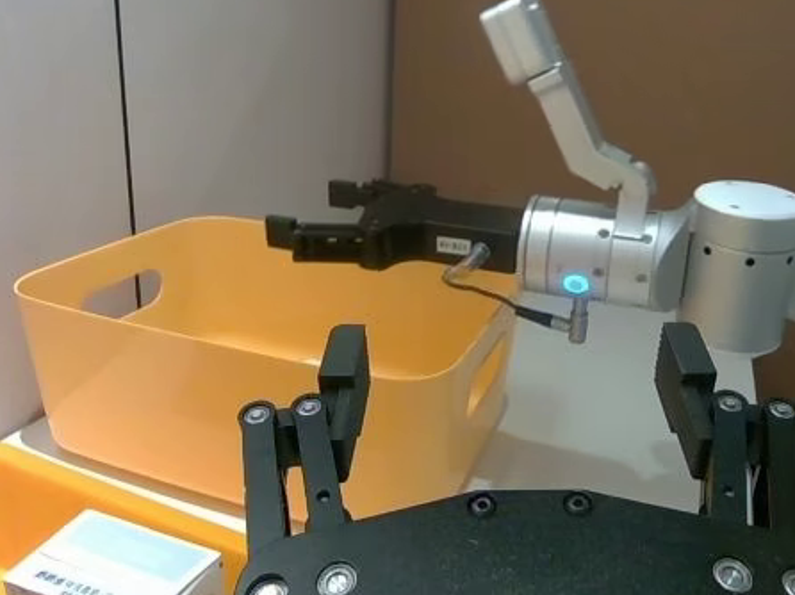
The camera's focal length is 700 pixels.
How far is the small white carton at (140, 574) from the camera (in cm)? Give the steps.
Real size ≈ 6.9 cm
Endpoints: (8, 574), (220, 574)
Size in the image = 220 − 8 = 212 px
Distance from the camera = focal length × real size ÷ size in the image = 700 × 6.9 ÷ 212 = 22.8 cm
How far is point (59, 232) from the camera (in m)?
0.496
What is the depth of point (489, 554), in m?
0.129
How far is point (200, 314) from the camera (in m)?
0.597
